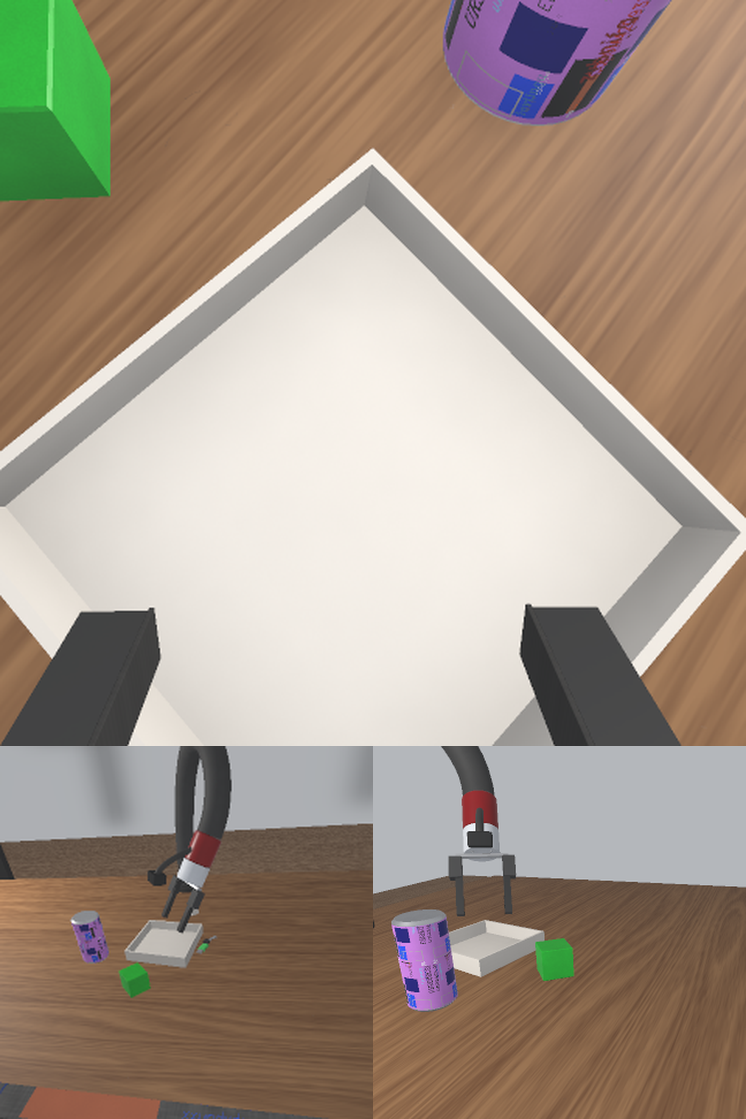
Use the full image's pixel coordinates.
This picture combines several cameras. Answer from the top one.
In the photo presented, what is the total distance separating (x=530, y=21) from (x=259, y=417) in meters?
0.146

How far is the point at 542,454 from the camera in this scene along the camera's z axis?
0.187 metres

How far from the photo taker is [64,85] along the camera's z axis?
0.157 m

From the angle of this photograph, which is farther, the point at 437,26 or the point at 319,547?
the point at 437,26

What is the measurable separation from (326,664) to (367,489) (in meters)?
0.053

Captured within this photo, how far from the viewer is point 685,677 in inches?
7.13

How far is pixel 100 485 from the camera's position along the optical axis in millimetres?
170

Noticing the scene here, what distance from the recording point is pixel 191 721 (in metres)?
0.160

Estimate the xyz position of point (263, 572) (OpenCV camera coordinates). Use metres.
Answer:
(-0.034, 0.061, 0.170)

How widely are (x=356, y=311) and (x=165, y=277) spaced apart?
0.066 meters

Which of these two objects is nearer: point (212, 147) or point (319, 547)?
point (319, 547)

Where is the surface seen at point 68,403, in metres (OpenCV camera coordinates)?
(-0.083, 0.008, 0.149)

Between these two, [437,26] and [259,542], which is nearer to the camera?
[259,542]

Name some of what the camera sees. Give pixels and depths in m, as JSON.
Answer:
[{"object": "tray", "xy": [348, 493], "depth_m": 0.178}]

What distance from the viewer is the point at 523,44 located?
17.8 centimetres

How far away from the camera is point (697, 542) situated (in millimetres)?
174

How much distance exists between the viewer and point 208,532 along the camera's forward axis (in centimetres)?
17.1

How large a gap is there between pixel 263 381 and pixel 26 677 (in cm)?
11.0
